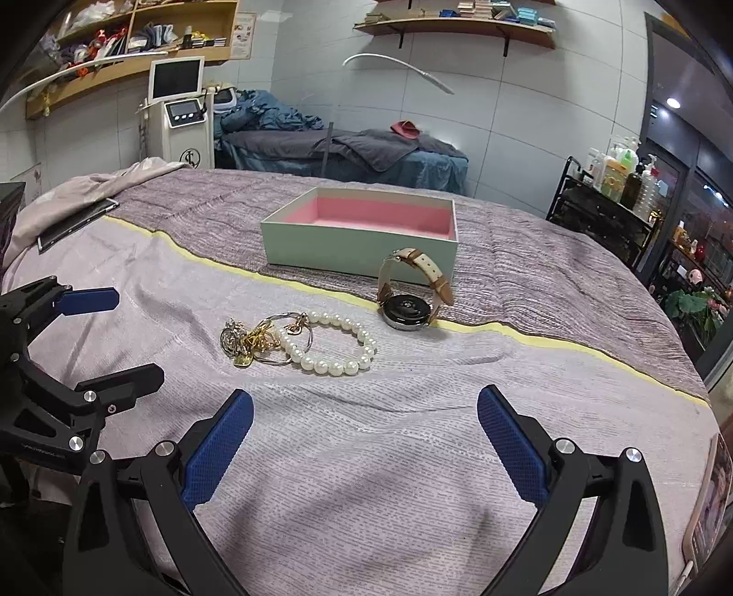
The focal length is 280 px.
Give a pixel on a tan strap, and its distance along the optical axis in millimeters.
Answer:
(426, 264), 193 millimeters

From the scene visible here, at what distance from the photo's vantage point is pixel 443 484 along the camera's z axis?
0.115 metres

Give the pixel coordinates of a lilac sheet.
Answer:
(367, 459)

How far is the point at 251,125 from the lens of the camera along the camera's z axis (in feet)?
5.109

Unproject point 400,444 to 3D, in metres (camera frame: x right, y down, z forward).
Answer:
(0.017, 0.068, 0.129)

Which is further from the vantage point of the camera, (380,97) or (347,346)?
(380,97)

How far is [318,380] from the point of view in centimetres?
16.1

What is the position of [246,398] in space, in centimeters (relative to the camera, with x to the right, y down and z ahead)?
(-4.8, 3.6, 10.2)

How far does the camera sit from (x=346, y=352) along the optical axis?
19.2 centimetres

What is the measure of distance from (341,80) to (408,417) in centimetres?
222.1

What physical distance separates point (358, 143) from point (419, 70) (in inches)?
16.19

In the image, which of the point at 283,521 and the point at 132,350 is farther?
the point at 132,350

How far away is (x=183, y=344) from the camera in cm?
18.5

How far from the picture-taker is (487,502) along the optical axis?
105 millimetres

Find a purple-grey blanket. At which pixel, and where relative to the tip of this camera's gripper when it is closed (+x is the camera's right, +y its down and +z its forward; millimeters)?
[527,257], offset (210, -104, 192)

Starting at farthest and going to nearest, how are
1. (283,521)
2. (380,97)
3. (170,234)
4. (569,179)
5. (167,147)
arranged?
1. (380,97)
2. (167,147)
3. (569,179)
4. (170,234)
5. (283,521)

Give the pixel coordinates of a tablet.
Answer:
(76, 225)

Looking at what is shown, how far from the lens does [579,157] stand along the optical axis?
2.778ft

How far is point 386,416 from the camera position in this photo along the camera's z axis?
0.486 ft

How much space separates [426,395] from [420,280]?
12.9cm

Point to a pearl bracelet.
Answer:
(337, 349)

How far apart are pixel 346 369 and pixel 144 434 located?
0.143 metres

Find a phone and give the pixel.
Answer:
[708,495]
